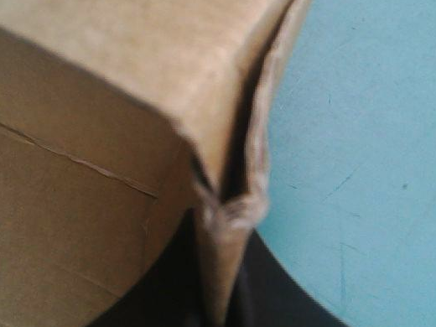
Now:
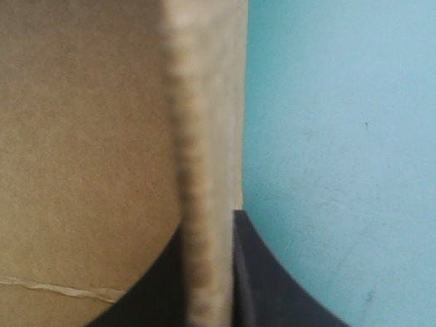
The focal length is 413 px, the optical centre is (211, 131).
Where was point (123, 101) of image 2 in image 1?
out of view
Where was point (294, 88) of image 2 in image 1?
out of view
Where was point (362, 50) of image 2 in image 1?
out of view
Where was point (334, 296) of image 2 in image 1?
[414, 148]
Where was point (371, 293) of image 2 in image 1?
out of view
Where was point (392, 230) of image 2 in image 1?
out of view
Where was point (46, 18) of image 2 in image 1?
out of view
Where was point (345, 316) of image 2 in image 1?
[420, 171]
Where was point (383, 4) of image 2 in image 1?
out of view
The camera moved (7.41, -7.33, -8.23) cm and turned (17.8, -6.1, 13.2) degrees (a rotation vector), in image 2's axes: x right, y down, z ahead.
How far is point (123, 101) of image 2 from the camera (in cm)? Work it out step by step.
Same point in image 1: out of view, so can't triangulate
Estimated depth ≈ 19.4 cm
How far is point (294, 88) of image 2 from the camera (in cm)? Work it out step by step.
Same point in image 1: out of view, so can't triangulate
Estimated depth ≈ 39.8 cm
